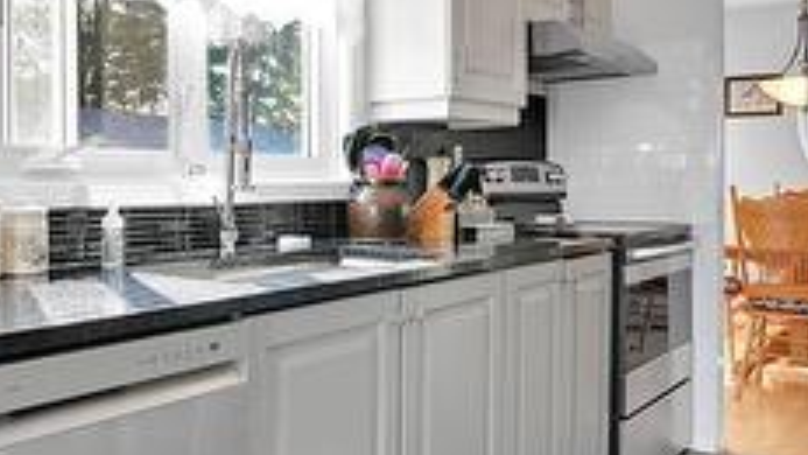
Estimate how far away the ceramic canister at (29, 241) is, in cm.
167.5
